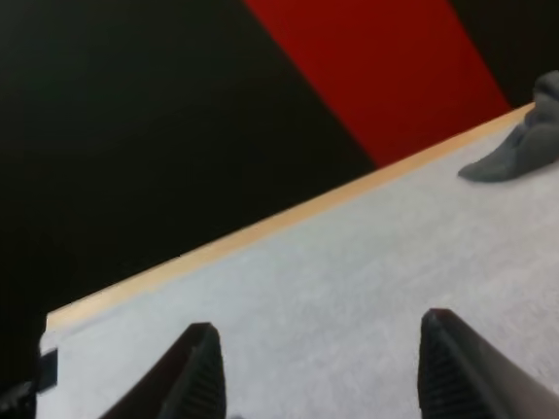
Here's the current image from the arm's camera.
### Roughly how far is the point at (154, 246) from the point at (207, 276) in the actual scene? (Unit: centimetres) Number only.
34.4

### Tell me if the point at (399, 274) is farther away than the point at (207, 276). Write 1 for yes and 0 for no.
0

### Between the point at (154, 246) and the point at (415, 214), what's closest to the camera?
point at (415, 214)

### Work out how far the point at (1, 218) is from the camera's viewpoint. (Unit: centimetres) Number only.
101.4

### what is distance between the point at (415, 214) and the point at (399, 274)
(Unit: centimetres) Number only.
11.8

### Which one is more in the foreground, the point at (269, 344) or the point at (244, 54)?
point at (269, 344)

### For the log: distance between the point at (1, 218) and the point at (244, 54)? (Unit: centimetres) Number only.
49.5

